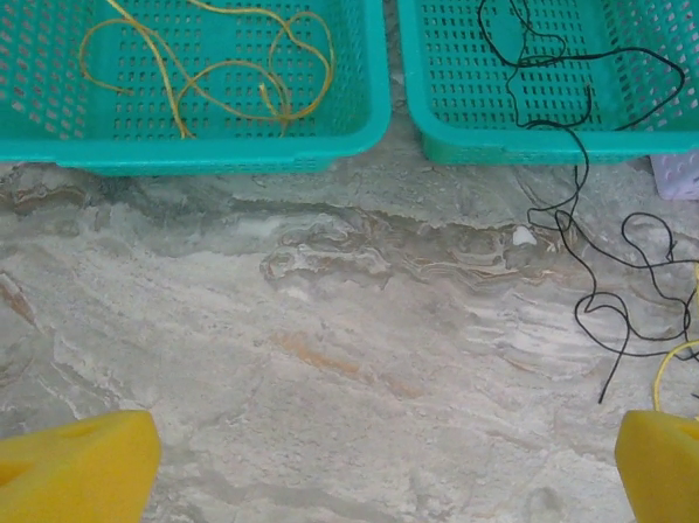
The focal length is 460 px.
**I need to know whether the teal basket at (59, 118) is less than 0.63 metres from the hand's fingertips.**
Yes

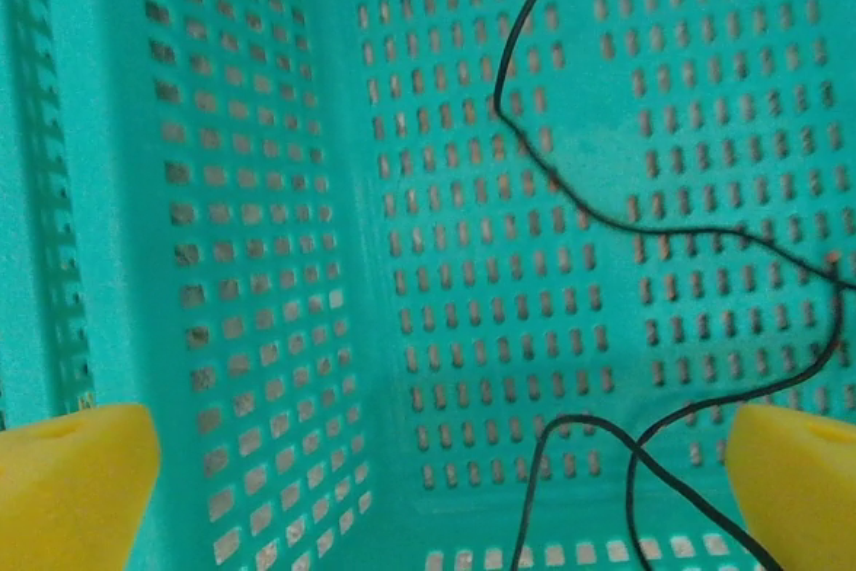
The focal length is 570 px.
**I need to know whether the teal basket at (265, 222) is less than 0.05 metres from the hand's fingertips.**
No

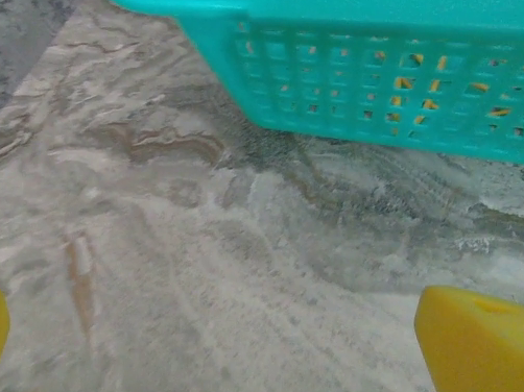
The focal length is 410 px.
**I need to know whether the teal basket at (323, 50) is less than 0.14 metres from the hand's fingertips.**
Yes

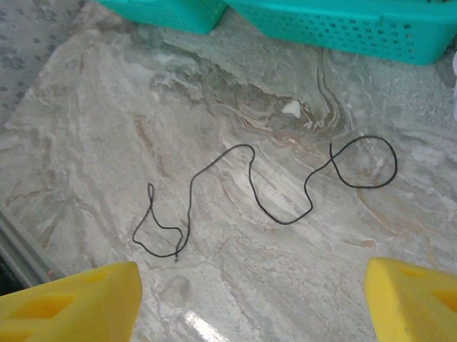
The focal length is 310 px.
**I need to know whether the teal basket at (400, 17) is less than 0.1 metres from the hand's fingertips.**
No

